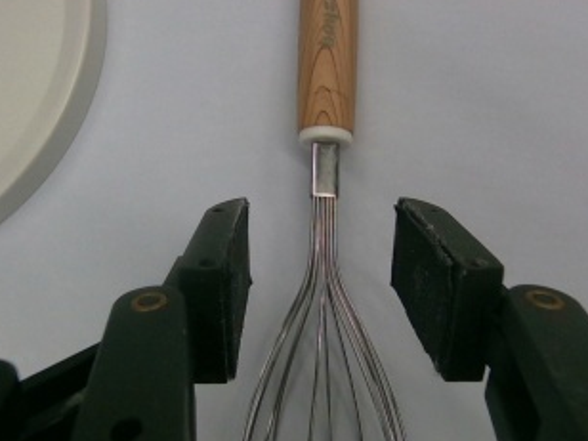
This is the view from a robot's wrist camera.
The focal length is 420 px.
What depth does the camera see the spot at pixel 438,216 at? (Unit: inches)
3.6 inches
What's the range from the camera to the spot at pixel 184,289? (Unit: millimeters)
74 millimeters
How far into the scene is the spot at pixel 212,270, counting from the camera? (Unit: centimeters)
7.3 centimeters
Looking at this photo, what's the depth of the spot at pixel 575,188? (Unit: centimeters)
15.8 centimeters
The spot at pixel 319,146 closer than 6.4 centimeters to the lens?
nope
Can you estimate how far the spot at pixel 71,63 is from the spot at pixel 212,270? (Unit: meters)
0.144 meters
